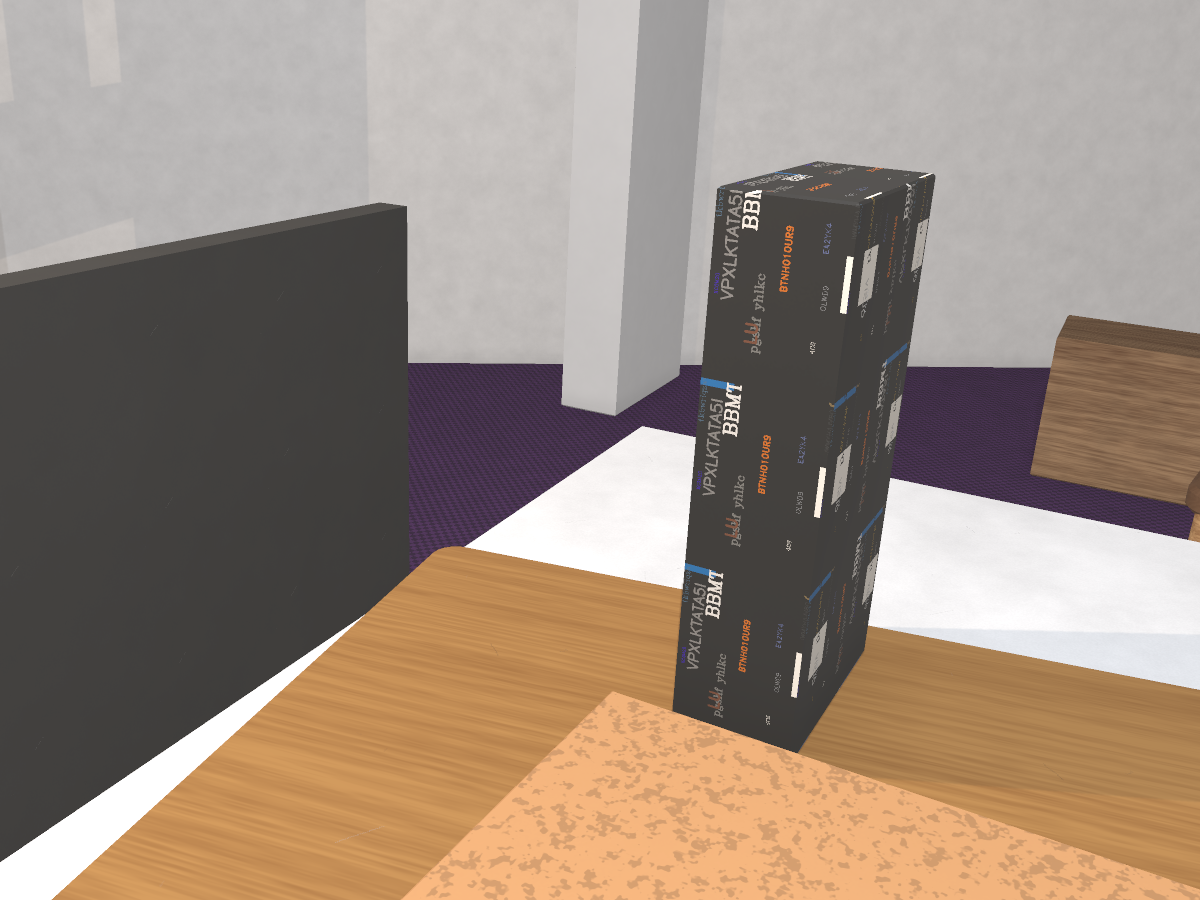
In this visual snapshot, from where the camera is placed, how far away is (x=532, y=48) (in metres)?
3.009

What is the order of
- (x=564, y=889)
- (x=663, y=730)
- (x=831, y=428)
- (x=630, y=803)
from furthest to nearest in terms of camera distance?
(x=831, y=428) > (x=663, y=730) > (x=630, y=803) > (x=564, y=889)

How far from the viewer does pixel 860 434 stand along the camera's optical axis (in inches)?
13.94

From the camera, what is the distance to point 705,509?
0.348 m

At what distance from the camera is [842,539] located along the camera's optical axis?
0.362 meters

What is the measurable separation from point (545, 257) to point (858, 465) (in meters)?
2.906

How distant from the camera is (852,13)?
10.159 feet

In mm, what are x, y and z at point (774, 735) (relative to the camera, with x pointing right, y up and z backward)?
(54, -88, -360)

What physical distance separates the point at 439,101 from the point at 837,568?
2.861m

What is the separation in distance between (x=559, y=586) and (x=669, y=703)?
9.1 cm

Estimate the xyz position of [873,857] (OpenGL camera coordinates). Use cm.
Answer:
(5.9, -8.7, -24.9)

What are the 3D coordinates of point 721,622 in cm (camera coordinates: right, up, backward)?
(3.7, -5.3, -35.7)

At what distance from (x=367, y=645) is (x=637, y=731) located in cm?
16.0

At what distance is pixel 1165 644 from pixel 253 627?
18.00 inches

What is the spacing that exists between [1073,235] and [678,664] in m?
3.411

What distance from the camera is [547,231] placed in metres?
3.183

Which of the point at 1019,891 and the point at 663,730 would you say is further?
the point at 663,730

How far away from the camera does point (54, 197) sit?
2966mm

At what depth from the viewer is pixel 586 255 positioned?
2.813 metres

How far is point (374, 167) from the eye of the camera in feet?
10.025

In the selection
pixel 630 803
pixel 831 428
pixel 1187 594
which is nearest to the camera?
pixel 630 803

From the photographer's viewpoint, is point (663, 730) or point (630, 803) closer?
point (630, 803)

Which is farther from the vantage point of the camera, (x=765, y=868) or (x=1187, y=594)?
(x=1187, y=594)
